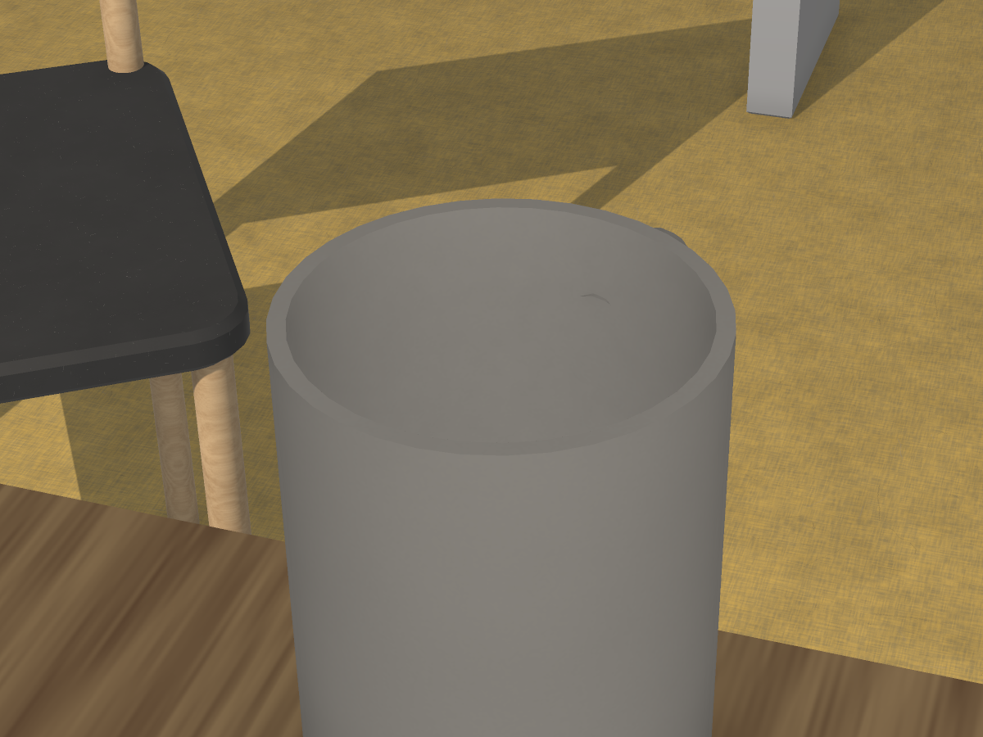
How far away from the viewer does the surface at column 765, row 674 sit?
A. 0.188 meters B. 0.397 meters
B. 0.397 meters
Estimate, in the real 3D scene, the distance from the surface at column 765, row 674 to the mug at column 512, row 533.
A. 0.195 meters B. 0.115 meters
B. 0.115 meters
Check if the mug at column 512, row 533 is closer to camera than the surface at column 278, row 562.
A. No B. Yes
B. Yes
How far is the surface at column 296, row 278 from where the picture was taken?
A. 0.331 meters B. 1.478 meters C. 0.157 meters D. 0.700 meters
A. 0.331 meters
